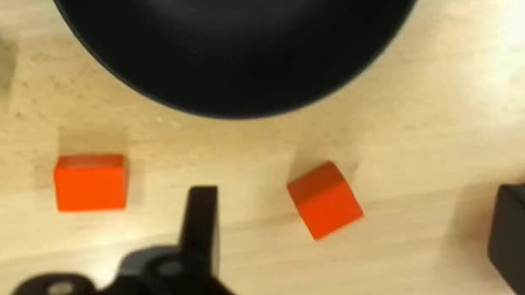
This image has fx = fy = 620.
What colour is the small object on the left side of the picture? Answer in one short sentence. It is orange-red.
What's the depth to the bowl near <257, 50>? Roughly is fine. Estimated at 325 millimetres.
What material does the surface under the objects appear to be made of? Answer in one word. Wood
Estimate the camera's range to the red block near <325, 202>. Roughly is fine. About 354 millimetres from the camera.
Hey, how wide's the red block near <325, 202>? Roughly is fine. It's about 32 millimetres across.
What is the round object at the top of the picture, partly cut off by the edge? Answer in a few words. A bowl or pan
